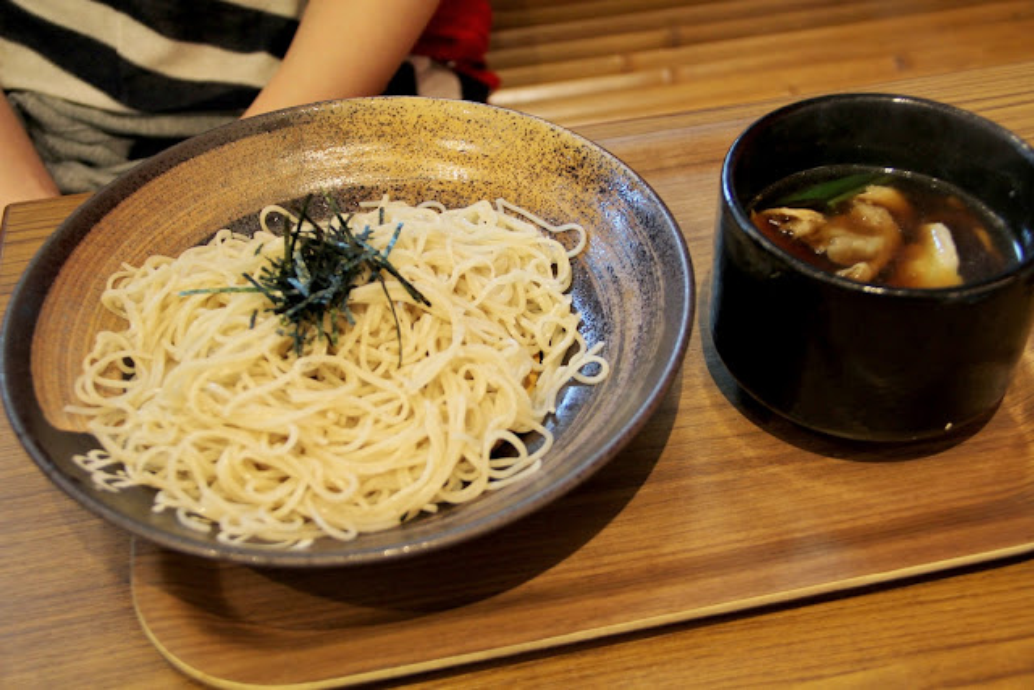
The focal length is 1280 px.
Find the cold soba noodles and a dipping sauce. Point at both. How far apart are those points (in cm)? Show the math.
Cold soba noodles: pixel (340, 380), depth ≈ 45.0 cm
Dipping sauce: pixel (884, 227), depth ≈ 43.6 cm
Offset across the image ≈ 19.5 cm
Depth offset = 45.0 - 43.6 = 1.4 cm
Distance = sqrt(offset across the image^2 + depth offset^2) = sqrt(19.5^2 + 1.4^2) = 19.6 cm
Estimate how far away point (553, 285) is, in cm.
47.7
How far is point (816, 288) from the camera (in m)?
0.384
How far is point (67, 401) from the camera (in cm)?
42.9
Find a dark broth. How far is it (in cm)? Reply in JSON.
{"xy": [926, 207], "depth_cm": 44.2}
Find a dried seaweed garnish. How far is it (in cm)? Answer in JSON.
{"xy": [322, 275], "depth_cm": 44.8}
